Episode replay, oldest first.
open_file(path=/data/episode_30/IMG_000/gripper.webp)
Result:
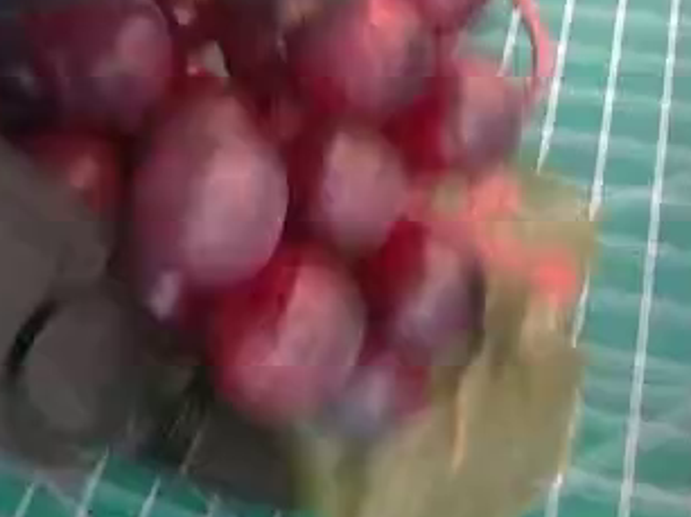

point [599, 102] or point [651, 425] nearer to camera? Point [651, 425].
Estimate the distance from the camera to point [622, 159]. 14.9 cm.
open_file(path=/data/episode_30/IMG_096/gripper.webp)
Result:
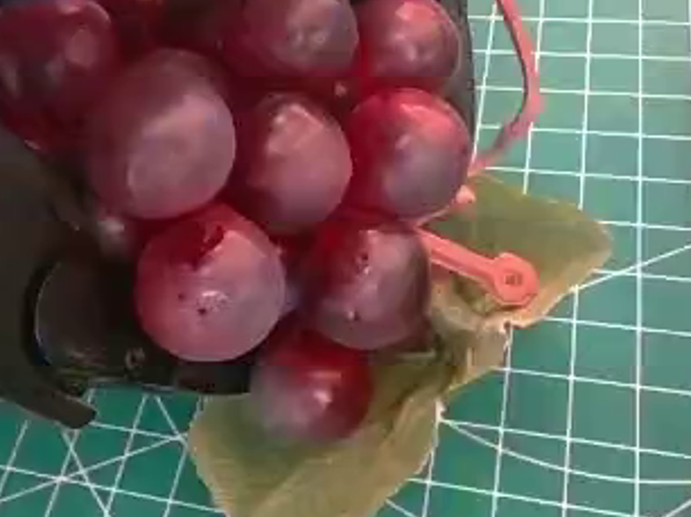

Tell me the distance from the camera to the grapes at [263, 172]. 9.7 cm.
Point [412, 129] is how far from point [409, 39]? 1.2 cm.
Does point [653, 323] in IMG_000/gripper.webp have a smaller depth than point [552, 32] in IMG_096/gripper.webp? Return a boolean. True
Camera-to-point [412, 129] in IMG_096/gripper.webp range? 10.5 cm.
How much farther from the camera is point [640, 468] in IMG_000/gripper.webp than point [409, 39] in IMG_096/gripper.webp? 2.0 cm.
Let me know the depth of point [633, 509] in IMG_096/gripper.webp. 12.9 cm.
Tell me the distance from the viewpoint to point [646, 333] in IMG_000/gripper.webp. 13.5 cm.
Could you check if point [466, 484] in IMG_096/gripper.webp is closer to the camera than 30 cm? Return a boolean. True
